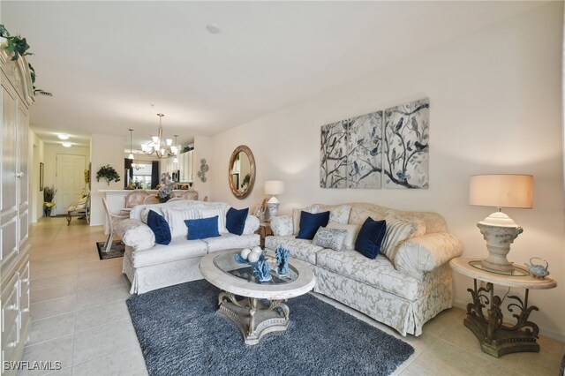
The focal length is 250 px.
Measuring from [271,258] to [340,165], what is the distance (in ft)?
6.12

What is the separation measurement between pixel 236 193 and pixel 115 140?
4.39 m

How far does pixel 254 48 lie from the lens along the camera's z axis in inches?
108

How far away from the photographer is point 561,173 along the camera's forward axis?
6.55 feet

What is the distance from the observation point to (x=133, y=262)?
2738mm

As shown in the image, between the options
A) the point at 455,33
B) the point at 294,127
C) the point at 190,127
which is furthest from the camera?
the point at 190,127

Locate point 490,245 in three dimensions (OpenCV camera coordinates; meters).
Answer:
(1.64, 0.46, 1.99)

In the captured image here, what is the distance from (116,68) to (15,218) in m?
2.33

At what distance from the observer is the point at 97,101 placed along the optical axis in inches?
174

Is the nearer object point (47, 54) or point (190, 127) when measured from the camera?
point (47, 54)

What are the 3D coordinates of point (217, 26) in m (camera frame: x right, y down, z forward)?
(-0.61, -1.53, 2.38)

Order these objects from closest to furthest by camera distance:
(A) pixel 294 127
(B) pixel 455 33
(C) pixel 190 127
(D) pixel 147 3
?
1. (D) pixel 147 3
2. (B) pixel 455 33
3. (A) pixel 294 127
4. (C) pixel 190 127

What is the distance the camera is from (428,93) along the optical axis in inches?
110

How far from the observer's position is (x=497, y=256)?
196 centimetres

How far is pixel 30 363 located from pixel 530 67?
4404 mm

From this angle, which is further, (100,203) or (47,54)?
(100,203)

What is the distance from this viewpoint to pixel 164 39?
8.49 ft

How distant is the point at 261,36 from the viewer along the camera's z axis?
2541 mm

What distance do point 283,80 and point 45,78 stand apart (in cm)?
333

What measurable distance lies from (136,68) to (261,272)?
3.01 meters

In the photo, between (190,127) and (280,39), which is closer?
(280,39)

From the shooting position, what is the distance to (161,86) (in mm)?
3756

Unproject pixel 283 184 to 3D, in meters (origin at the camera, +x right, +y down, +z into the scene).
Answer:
(0.02, -0.07, 4.57)
